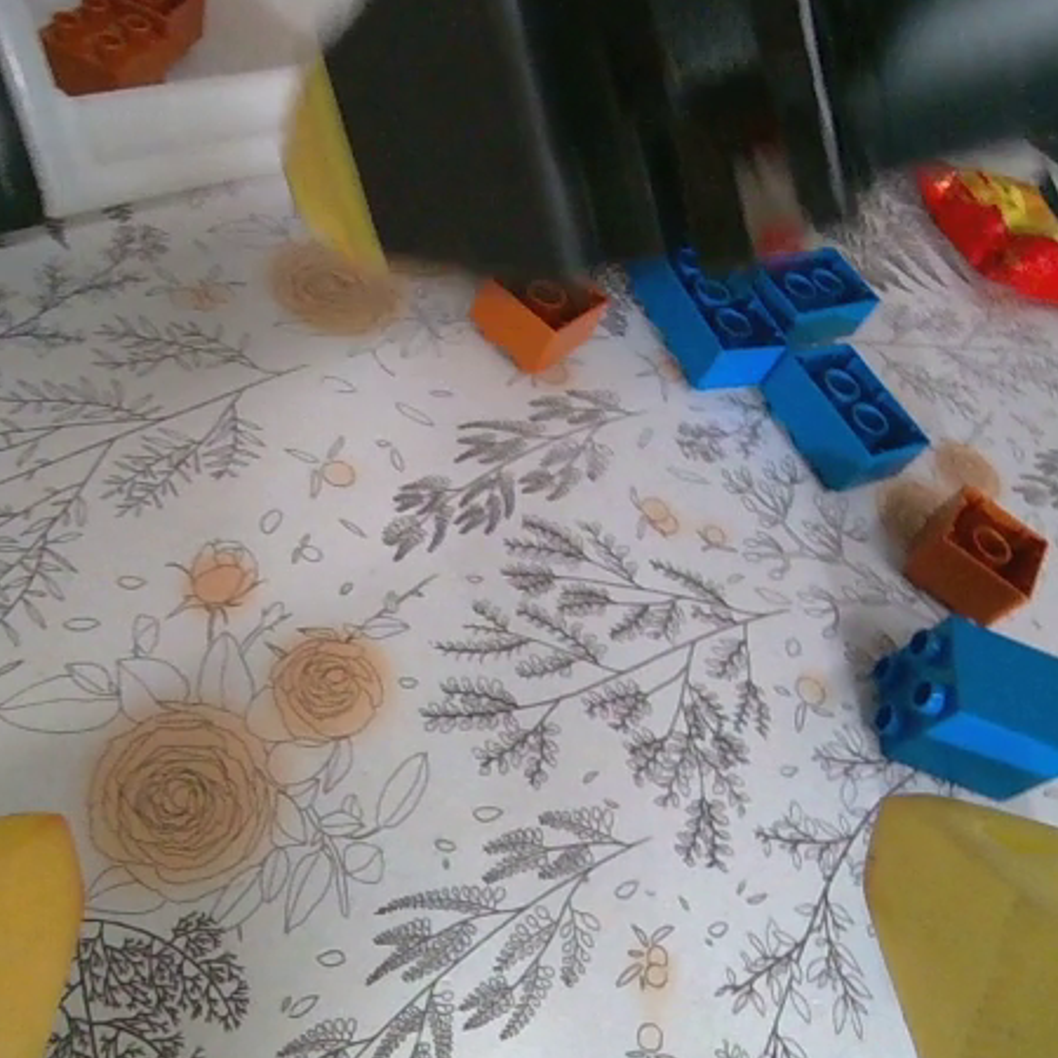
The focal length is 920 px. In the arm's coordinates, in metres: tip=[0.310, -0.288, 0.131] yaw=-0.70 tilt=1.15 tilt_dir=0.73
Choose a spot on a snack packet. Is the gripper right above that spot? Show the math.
Snack packet: at (1000, 222)
Where the gripper would land: (312, 1040)
Gap right in the picture ~ 0.286 m
Gap up in the picture ~ 0.337 m
Picture right, in the arm's axes = (cos(yaw), sin(yaw)) = (cos(-0.70), sin(-0.70)) = (0.765, -0.644)
Picture up, in the arm's axes = (-sin(yaw), cos(yaw)) = (0.644, 0.765)
Move = gap right * picture right + gap up * picture up = 0.286 * (0.765, -0.644) + 0.337 * (0.644, 0.765) = (0.436, 0.074) m
Goal = tip + move = (0.310, -0.288) + (0.436, 0.074) = (0.746, -0.214) m
Distance to move = sqrt(0.436**2 + 0.074**2) = 0.442 m
Lined up (within 0.02 m)? 0.442 >= 0.02, so no
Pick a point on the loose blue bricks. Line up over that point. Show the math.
Loose blue bricks: at (838, 405)
Where the gripper would land: (312, 1040)
Gap right in the picture ~ 0.159 m
Gap up in the picture ~ 0.190 m
Picture right, in the arm's axes = (cos(yaw), sin(yaw)) = (cos(-0.70), sin(-0.70)) = (0.765, -0.644)
Picture up, in the arm's axes = (-sin(yaw), cos(yaw)) = (0.644, 0.765)
Move = gap right * picture right + gap up * picture up = 0.159 * (0.765, -0.644) + 0.190 * (0.644, 0.765) = (0.244, 0.043) m
Goal = tip + move = (0.310, -0.288) + (0.244, 0.043) = (0.554, -0.245) m
Distance to move = sqrt(0.244**2 + 0.043**2) = 0.248 m
Lined up before moving (within 0.02 m)? 0.248 >= 0.02, so no
